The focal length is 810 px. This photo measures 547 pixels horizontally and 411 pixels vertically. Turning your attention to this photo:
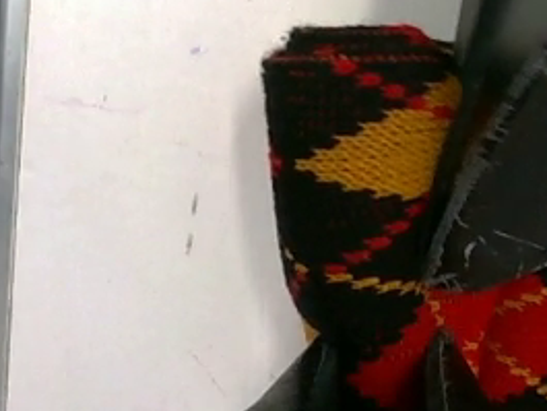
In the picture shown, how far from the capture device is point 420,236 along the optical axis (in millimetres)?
128

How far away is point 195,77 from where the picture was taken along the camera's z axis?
15.7cm

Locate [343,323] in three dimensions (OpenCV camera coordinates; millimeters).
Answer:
(11, 19, 129)

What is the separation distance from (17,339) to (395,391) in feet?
0.267

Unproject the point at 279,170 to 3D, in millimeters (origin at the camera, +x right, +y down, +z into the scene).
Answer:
(1, -5, 130)

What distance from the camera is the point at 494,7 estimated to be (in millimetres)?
116

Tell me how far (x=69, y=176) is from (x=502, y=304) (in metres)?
0.086

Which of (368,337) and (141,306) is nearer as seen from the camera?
(368,337)

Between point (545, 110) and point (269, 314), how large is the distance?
8.3cm

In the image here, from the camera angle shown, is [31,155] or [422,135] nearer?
[422,135]

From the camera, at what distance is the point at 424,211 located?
0.128 m

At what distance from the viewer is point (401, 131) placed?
0.126 metres

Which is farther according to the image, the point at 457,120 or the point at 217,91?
the point at 217,91

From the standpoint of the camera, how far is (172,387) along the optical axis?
171 millimetres

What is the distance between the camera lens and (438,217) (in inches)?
4.98

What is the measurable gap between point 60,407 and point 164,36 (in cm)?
7.8

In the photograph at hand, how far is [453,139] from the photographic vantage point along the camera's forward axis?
125 millimetres

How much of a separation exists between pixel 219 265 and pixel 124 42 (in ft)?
0.149

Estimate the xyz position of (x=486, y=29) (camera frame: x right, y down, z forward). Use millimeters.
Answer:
(31, -26, 118)

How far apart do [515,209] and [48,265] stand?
9.5cm

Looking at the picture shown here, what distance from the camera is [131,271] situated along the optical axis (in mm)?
167
